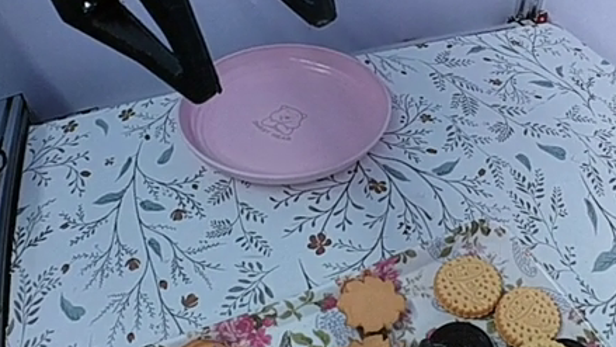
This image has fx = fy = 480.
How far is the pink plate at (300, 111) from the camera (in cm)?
44.1
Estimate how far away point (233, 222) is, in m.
0.365
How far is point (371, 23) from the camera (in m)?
0.624
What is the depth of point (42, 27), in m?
0.465
